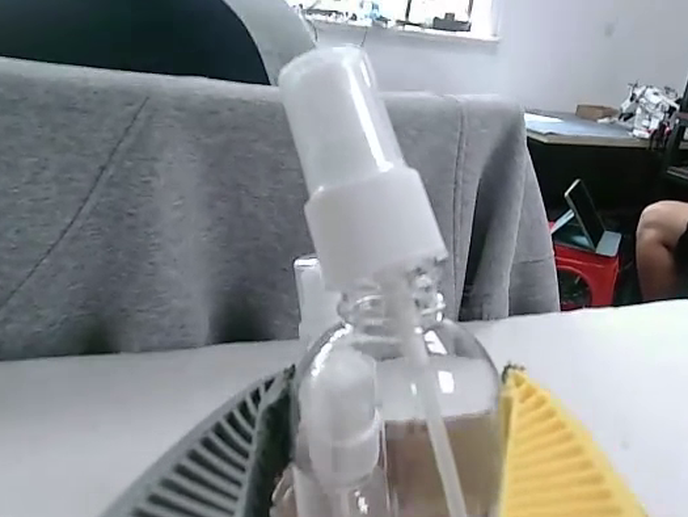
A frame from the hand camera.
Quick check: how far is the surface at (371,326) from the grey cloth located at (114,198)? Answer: 30.0 centimeters
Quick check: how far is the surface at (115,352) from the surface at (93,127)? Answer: 15.4 centimeters
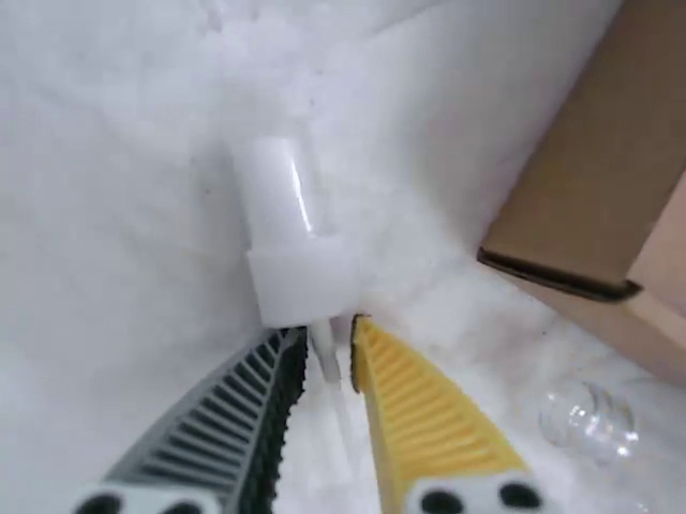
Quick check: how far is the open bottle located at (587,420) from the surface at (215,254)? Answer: 12.8 centimeters
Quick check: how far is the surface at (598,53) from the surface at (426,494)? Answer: 13.3 centimeters
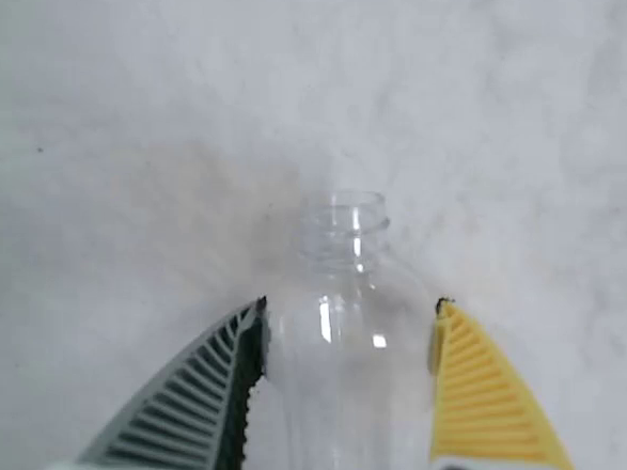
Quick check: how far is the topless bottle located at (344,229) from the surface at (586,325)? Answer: 7.4 centimeters
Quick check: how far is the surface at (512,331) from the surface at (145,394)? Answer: 9.9 centimeters
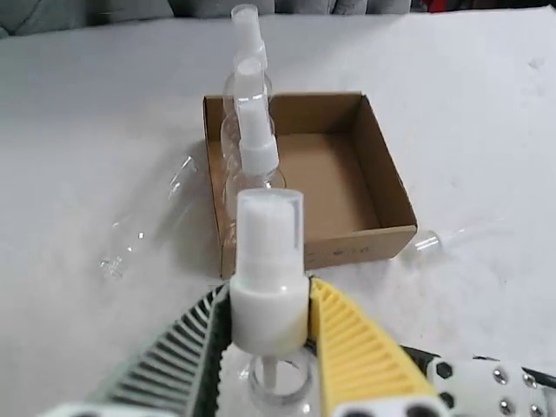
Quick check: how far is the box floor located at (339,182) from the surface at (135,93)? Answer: 22.8 centimeters
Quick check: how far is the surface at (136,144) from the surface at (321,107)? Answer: 17.9 centimeters
